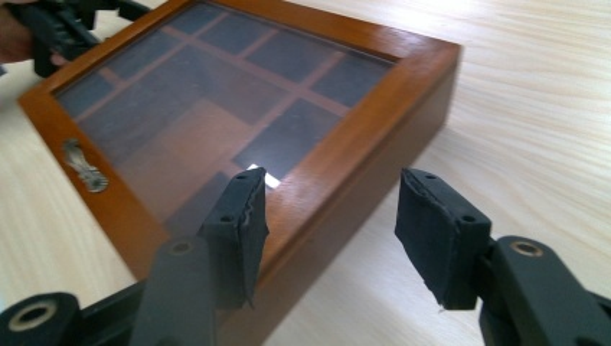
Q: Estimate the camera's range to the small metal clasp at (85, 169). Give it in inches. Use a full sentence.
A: The depth of the small metal clasp at (85, 169) is 7.0 inches.
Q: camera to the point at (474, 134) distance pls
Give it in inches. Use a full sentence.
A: The point at (474, 134) is at a depth of 8.3 inches.
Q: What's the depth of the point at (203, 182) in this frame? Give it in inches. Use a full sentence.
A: Measured from the camera, the point at (203, 182) is 6.6 inches away.
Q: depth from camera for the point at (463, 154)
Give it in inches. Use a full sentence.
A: The point at (463, 154) lies at roughly 8.0 inches from the camera.
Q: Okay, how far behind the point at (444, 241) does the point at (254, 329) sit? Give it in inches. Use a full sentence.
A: In this image, the point at (254, 329) is behind the point at (444, 241) by roughly 2.8 inches.
